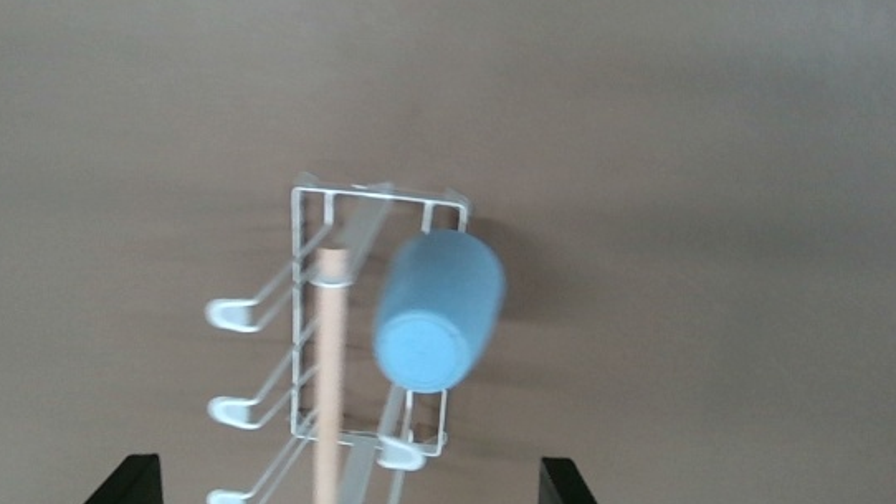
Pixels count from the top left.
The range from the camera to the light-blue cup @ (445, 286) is 37 cm.
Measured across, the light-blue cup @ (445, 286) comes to 7 cm.
